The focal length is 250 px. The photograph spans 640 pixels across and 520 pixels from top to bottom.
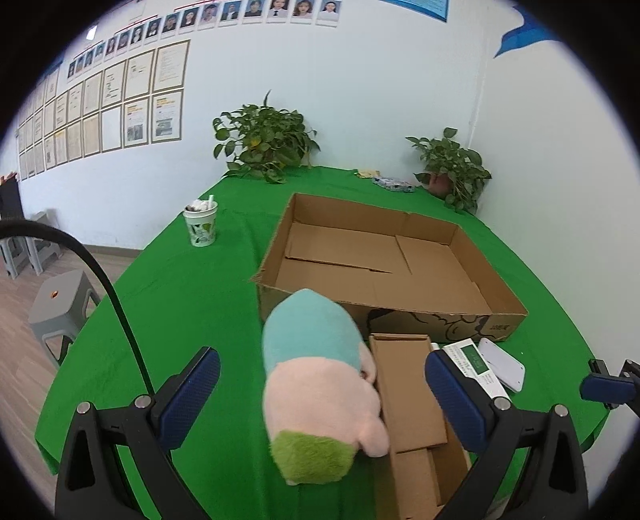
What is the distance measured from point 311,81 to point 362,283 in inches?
45.61

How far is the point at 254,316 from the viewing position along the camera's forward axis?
335 mm

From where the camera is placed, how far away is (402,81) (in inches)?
37.09

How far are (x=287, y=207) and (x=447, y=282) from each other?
0.364 meters

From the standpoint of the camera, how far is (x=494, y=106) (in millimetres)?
782

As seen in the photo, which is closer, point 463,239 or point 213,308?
point 213,308

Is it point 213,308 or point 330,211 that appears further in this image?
point 330,211

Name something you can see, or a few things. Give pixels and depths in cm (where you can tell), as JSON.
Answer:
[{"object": "patterned cup", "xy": [201, 224], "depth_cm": 43.2}, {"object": "small packet", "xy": [393, 184], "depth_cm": 103.2}, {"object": "grey stool", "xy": [60, 308]}, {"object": "narrow cardboard insert", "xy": [411, 408], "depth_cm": 19.8}, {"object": "large open cardboard box", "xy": [383, 260], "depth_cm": 49.3}, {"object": "plush toy", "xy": [316, 384], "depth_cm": 16.5}]

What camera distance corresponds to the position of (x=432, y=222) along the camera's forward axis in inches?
23.74

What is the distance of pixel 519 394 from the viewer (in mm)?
251

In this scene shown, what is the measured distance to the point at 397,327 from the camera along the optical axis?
29.4 cm

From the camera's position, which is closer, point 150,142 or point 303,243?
point 303,243

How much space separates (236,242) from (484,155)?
4.071 ft

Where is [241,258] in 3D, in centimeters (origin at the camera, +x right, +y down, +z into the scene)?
(-15.1, -3.6, 44.0)

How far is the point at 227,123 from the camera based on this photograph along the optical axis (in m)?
0.957

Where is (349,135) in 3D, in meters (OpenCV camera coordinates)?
(0.139, -0.761, 1.147)

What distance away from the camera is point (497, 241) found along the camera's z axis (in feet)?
2.552

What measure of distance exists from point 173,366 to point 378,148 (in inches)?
52.67
